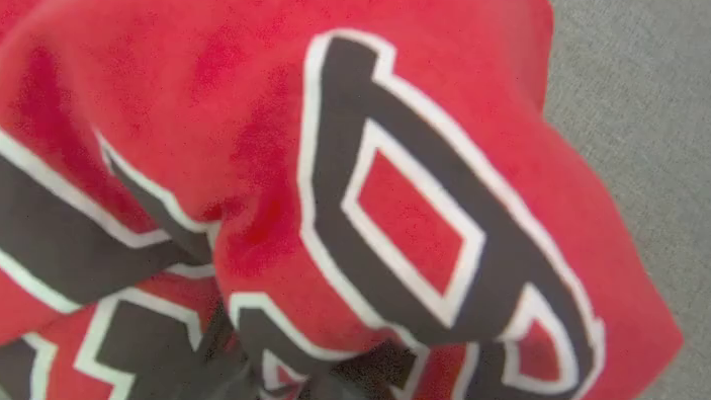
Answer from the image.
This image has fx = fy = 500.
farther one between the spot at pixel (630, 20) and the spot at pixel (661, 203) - the spot at pixel (630, 20)
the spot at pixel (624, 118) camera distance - 21.3 cm
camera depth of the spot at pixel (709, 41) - 25.5 cm
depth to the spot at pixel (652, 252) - 19.0 cm
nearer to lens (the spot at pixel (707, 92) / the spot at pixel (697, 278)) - the spot at pixel (697, 278)
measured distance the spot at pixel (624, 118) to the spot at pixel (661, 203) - 3.7 cm
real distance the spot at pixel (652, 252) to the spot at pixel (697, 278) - 2.1 cm
